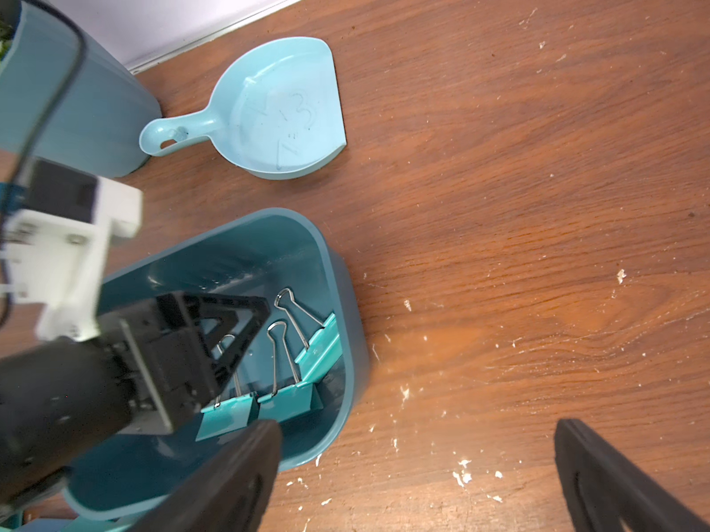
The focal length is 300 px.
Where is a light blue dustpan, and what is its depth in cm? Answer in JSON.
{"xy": [271, 120], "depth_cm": 32.2}
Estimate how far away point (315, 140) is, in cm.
30.8
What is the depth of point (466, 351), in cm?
24.4
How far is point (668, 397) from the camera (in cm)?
21.1
